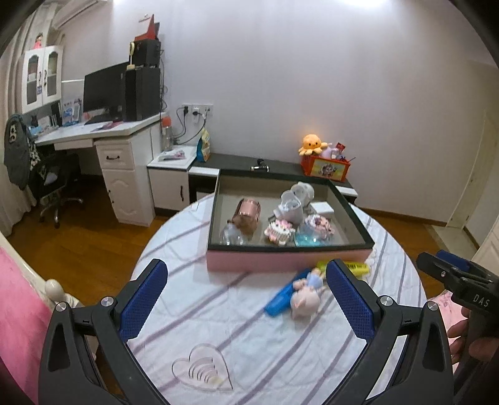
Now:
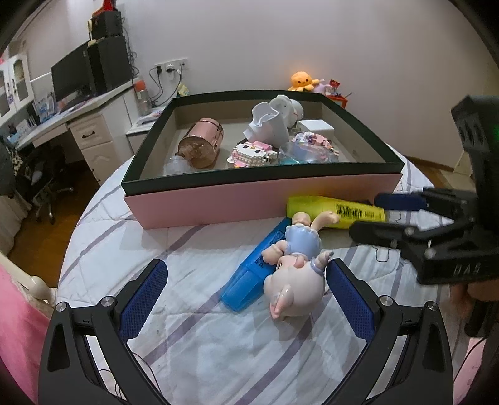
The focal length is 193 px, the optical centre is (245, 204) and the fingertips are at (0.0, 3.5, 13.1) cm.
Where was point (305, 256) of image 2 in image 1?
[314, 287]
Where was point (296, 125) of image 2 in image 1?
[308, 206]
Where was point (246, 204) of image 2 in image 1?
[278, 264]
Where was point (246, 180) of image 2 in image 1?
[279, 251]
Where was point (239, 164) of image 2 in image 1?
[272, 237]
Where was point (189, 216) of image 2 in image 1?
[243, 267]
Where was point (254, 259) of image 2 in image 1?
[284, 293]
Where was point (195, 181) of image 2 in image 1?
[247, 249]
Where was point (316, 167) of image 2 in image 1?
[319, 248]
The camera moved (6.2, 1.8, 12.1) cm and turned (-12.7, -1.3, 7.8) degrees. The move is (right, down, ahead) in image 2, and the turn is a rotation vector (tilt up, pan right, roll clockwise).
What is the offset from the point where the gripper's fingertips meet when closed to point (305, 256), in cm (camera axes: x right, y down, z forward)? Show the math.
In image 1: (314, 287)
Lens distortion: too large to triangulate
Depth ≈ 11.8 cm
Right of the camera ≈ 3.9 cm
Down from the camera ≈ 3.4 cm
From the fingertips = (right, down, depth) - fingertips = (3.9, 3.4, 11.8) - (0.0, 3.5, 13.1) = (3.9, -0.1, -1.3) cm
Would closing now pinch that exact spot? maybe
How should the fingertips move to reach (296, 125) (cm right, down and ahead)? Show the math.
In image 1: (308, 206)
Lens distortion: too large to triangulate
Depth ≈ 28.0 cm
Right of the camera ≈ 8.2 cm
Down from the camera ≈ -12.7 cm
From the fingertips = (right, down, depth) - fingertips = (8.2, -12.7, 28.0) - (0.0, 3.5, 13.1) = (8.2, -16.2, 14.9) cm
Would closing now pinch that exact spot? no
